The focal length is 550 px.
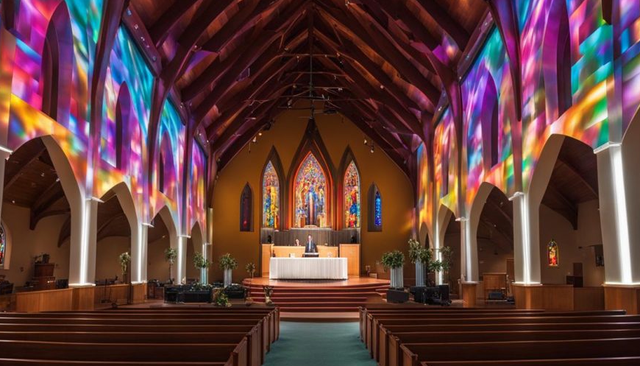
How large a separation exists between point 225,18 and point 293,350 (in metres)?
10.9

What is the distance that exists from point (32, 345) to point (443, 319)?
4960 mm

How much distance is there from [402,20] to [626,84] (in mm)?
8673

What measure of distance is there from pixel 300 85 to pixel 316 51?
2.38 meters

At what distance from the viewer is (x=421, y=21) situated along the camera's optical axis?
16.1 meters

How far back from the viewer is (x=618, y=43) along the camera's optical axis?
26.0 feet

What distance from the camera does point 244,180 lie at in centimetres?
2757

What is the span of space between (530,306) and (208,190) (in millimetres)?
17544

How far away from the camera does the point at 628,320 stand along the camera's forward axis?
651cm

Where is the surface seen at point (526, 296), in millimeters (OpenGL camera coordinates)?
(4222, -2319, -11444)

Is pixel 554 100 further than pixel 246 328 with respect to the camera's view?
Yes

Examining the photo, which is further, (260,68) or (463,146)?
(260,68)

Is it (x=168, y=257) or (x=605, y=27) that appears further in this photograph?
(x=168, y=257)

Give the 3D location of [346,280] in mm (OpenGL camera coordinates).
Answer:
(1017, -3828, -21742)

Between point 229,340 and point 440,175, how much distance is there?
1554 centimetres

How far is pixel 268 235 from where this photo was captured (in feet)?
88.7

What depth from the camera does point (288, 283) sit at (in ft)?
66.2

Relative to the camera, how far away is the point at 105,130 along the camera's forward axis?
12557 millimetres

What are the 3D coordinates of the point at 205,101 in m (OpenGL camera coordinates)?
(-4.25, 3.01, -20.48)

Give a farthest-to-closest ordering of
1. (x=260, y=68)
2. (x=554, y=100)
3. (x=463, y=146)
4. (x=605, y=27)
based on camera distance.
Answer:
(x=260, y=68) > (x=463, y=146) > (x=554, y=100) > (x=605, y=27)

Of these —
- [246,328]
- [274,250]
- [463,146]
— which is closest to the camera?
[246,328]

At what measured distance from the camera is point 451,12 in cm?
1480

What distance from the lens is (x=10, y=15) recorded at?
8.10 meters
